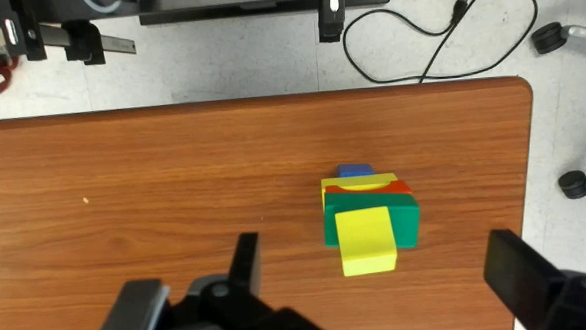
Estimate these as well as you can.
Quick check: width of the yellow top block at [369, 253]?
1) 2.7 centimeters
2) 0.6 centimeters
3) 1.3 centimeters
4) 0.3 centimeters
1
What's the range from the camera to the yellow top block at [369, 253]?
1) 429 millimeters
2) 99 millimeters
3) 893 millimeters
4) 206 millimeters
4
